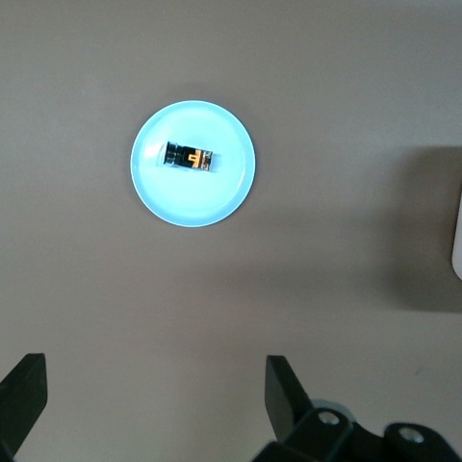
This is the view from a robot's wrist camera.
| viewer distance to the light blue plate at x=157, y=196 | 57.8 centimeters |
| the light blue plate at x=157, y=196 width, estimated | 18.7 centimeters |
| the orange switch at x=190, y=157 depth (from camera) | 53.4 centimeters |
